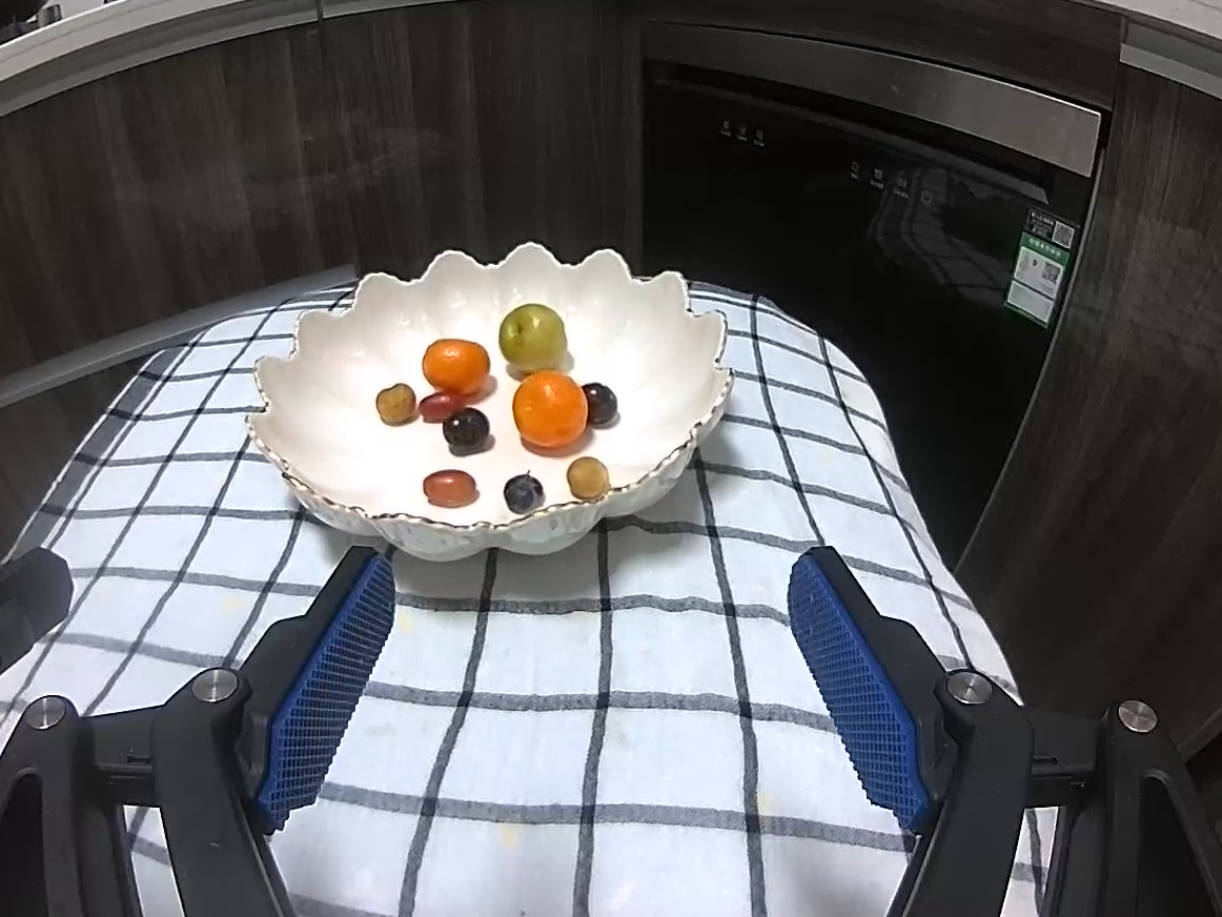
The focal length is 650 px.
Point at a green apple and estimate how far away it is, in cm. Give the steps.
Pixel: (531, 332)
Opposite edges: (498, 343), (565, 332)
Apparent size = √((565 - 498)² + (343 - 332)²) = 68 px
True size ≈ 4.6 cm
Depth = focal length × true size / apparent size = 650 × 4.6 / 68 = 44.0 cm
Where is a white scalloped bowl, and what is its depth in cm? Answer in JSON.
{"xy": [357, 470], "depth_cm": 37.2}
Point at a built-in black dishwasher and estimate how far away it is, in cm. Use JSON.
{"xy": [905, 204], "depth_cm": 51.1}
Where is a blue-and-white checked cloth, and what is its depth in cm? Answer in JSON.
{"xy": [590, 798], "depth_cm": 21.4}
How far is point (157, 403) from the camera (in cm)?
43.8
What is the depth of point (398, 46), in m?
0.666
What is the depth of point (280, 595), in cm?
30.2
